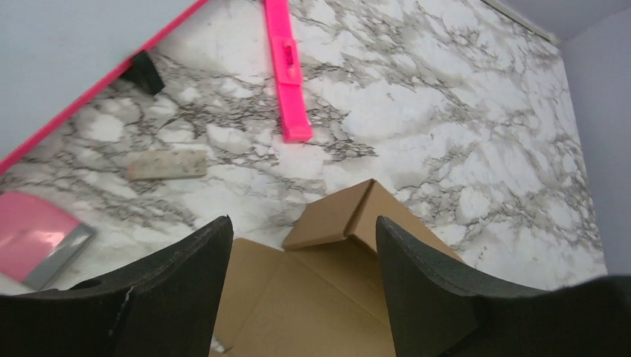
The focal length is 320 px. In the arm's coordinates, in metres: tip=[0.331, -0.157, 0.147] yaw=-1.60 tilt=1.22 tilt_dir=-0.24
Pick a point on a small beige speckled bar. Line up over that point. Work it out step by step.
Small beige speckled bar: pixel (176, 163)
Going straight down, the gripper lands at: (225, 246)
Offset right in the image ~ -0.045 m
Offset up in the image ~ 0.058 m
Image right, in the arm's axes = (cos(yaw), sin(yaw)) = (cos(-1.60), sin(-1.60)) = (-0.029, -1.000)
Image up, in the arm's axes = (-sin(yaw), cos(yaw)) = (1.000, -0.029)
Move = offset right * image right + offset up * image up = -0.045 * (-0.029, -1.000) + 0.058 * (1.000, -0.029) = (0.059, 0.043) m
Target = tip + move = (0.331, -0.157) + (0.059, 0.043) = (0.390, -0.114) m
Length of the move = sqrt(0.059**2 + 0.043**2) = 0.073 m
Lined up already (within 0.02 m)? 0.073 >= 0.02, so no
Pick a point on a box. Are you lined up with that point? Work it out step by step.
Box: pixel (303, 309)
Going straight down, the gripper lands at: (225, 246)
Offset right in the image ~ 0.073 m
Offset up in the image ~ -0.051 m
Image right, in the arm's axes = (cos(yaw), sin(yaw)) = (cos(-1.60), sin(-1.60)) = (-0.029, -1.000)
Image up, in the arm's axes = (-sin(yaw), cos(yaw)) = (1.000, -0.029)
Move = offset right * image right + offset up * image up = 0.073 * (-0.029, -1.000) + (-0.051) * (1.000, -0.029) = (-0.053, -0.072) m
Target = tip + move = (0.331, -0.157) + (-0.053, -0.072) = (0.278, -0.229) m
Length of the move = sqrt((-0.053)**2 + (-0.072)**2) = 0.089 m
Lined up (within 0.02 m)? 0.089 >= 0.02, so no
